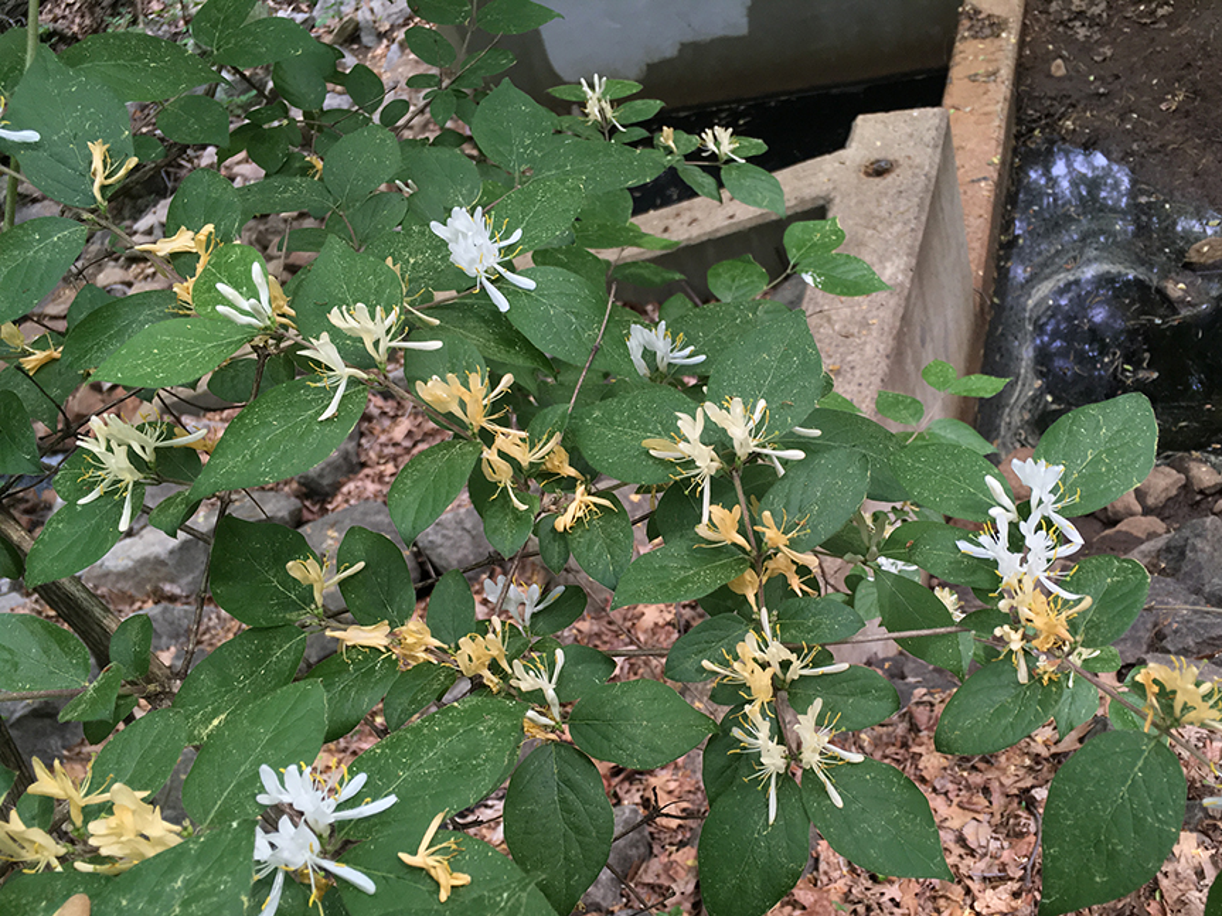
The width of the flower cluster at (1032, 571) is 45 mm.
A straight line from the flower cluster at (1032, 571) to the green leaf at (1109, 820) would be 95 mm long.
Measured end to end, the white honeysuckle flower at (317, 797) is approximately 39 mm.
